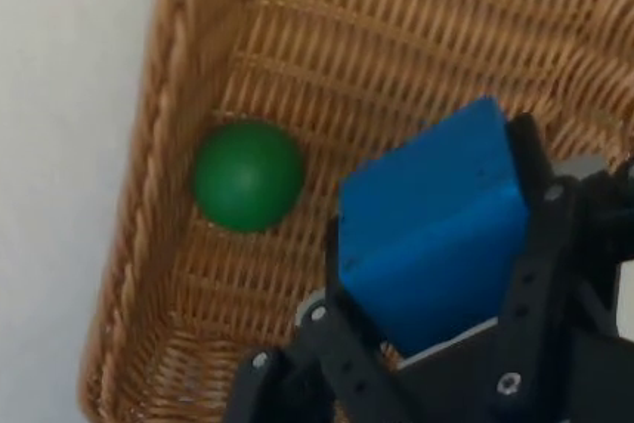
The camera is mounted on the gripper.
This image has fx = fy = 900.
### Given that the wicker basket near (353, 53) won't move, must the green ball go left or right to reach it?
right

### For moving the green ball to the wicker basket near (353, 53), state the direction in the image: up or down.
up

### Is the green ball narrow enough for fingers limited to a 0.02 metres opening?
no

